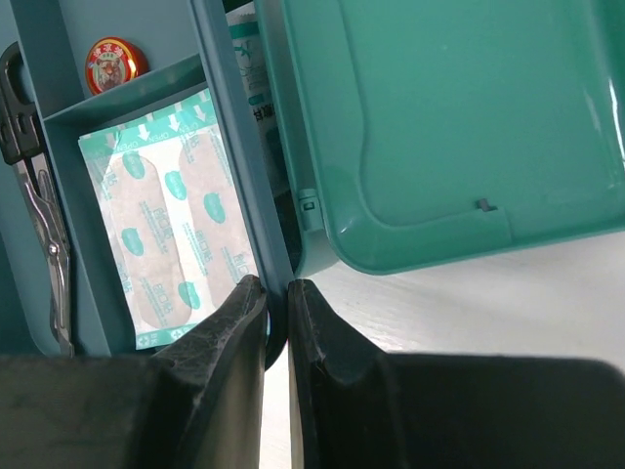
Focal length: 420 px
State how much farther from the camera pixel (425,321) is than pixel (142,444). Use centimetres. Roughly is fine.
27cm.
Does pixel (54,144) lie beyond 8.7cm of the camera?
Yes.
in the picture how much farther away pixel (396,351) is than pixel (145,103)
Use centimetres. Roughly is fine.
14cm.
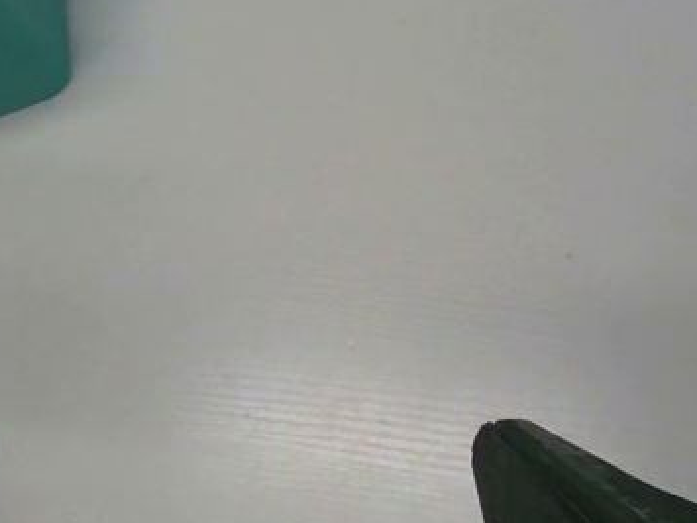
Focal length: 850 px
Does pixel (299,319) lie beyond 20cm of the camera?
Yes.
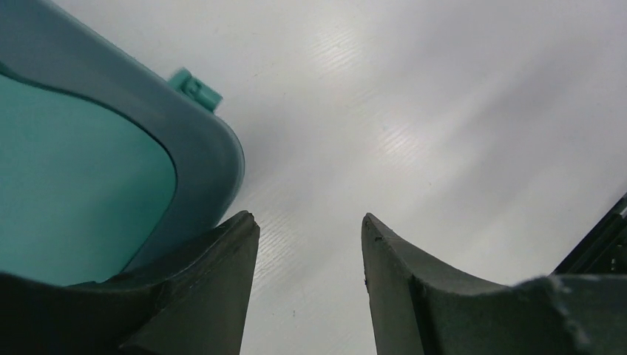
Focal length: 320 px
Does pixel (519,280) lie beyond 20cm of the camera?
Yes.
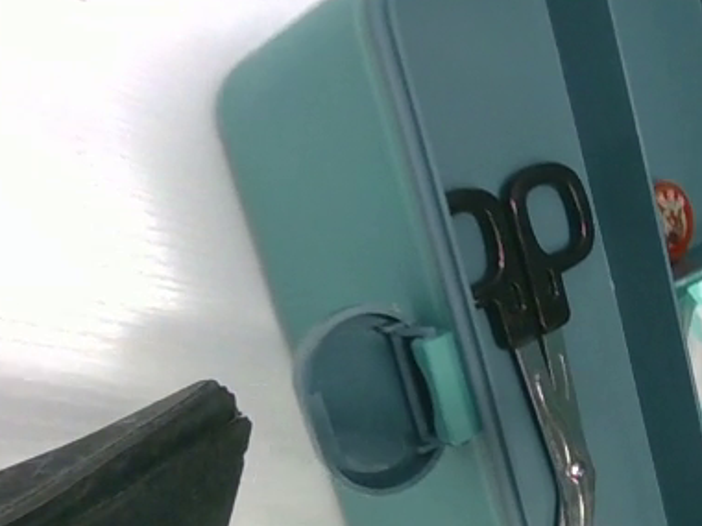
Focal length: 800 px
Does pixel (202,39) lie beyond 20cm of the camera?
Yes.
